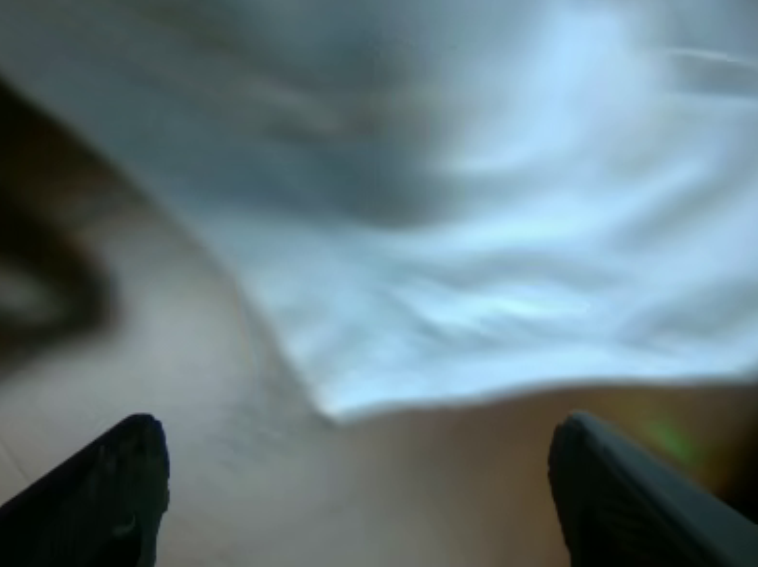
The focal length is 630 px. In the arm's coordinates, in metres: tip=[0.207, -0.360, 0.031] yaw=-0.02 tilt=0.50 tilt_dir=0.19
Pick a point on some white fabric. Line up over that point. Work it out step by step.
White fabric: pixel (598, 70)
Where the gripper would land: (266, 330)
Gap right in the image ~ 0.082 m
Gap up in the image ~ 0.049 m
Image right, in the arm's axes = (cos(yaw), sin(yaw)) = (cos(-0.02), sin(-0.02)) = (1.000, -0.020)
Image up, in the arm's axes = (-sin(yaw), cos(yaw)) = (0.020, 1.000)
Move = gap right * image right + gap up * image up = 0.082 * (1.000, -0.020) + 0.049 * (0.020, 1.000) = (0.083, 0.047) m
Target = tip + move = (0.207, -0.360) + (0.083, 0.047) = (0.290, -0.313) m
Distance to move = sqrt(0.083**2 + 0.047**2) = 0.095 m
Lined up before the move (within 0.02 m)? 0.095 >= 0.02, so no
